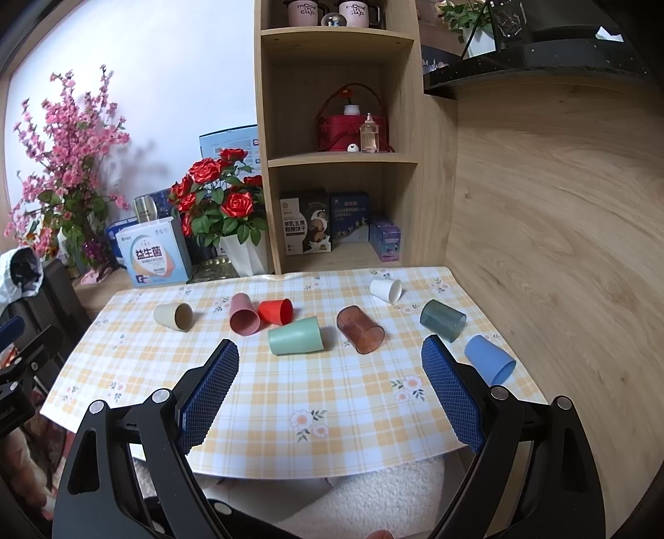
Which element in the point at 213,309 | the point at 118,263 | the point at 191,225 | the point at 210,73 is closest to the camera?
the point at 191,225

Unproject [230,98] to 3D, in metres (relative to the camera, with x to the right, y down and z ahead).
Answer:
(-0.384, -0.697, 0.781)

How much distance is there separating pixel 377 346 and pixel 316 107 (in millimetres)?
843

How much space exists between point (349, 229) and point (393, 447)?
0.826m

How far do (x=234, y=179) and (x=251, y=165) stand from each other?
32.5 centimetres

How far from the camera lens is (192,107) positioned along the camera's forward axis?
0.769 m

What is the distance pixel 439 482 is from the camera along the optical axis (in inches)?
9.84

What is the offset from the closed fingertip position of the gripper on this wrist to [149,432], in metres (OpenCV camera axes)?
(-0.054, 0.010, -0.077)

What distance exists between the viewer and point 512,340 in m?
0.465

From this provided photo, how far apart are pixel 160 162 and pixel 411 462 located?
4.219 ft

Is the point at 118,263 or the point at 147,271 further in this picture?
the point at 118,263

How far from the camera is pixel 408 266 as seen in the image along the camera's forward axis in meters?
0.817

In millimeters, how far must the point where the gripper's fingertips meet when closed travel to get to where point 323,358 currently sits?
398

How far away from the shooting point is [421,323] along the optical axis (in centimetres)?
56.3

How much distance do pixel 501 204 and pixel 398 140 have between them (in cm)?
41.2

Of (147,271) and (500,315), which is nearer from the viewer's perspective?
(500,315)

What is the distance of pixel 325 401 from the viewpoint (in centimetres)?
41.4

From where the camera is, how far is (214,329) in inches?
23.08

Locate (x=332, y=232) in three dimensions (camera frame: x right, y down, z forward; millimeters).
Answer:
(19, -170, 1011)

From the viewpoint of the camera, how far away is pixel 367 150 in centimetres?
68.0

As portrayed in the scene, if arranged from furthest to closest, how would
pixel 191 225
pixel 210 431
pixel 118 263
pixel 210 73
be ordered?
pixel 118 263 > pixel 210 73 > pixel 191 225 > pixel 210 431

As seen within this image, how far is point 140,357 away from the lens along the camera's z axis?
1.586ft

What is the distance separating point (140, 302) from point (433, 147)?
1.032m

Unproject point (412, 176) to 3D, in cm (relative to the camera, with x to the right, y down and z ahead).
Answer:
(25.1, -29.2, 69.0)

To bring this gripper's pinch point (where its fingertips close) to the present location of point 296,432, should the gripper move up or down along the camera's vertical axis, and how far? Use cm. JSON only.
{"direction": "down", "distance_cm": 22.0}

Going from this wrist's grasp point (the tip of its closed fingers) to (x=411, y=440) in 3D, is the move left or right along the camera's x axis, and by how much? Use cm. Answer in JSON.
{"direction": "right", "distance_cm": 13.3}

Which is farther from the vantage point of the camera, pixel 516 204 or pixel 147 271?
pixel 147 271
